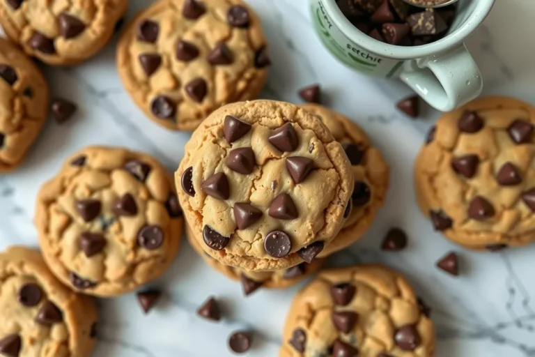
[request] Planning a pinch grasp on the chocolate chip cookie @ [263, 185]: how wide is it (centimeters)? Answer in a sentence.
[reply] It's about 7.5 cm across.
